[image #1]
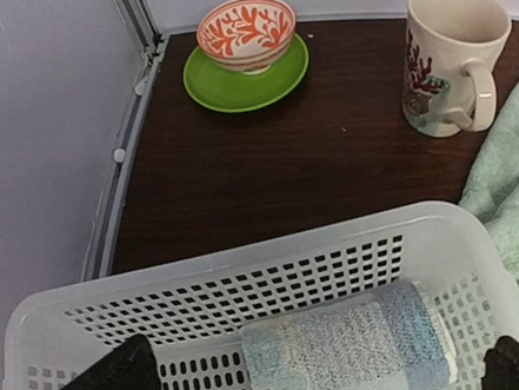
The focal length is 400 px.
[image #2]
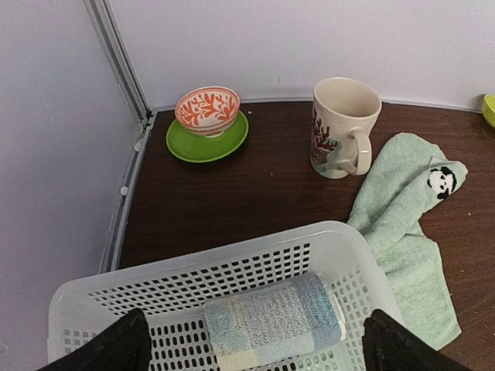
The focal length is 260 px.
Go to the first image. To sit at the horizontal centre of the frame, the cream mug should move left.
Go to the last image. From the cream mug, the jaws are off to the left as seen in the photo.
